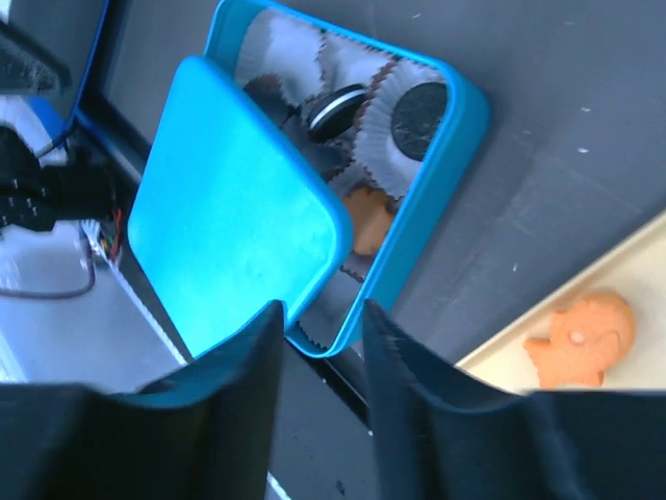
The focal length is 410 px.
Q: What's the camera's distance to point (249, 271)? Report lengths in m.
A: 0.262 m.
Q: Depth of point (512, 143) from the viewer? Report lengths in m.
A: 0.231 m.
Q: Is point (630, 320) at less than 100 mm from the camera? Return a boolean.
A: False
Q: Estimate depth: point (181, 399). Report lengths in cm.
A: 6.4 cm.
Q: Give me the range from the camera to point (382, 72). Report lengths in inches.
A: 9.4 in.
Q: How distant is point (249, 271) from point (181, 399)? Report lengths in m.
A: 0.200 m.
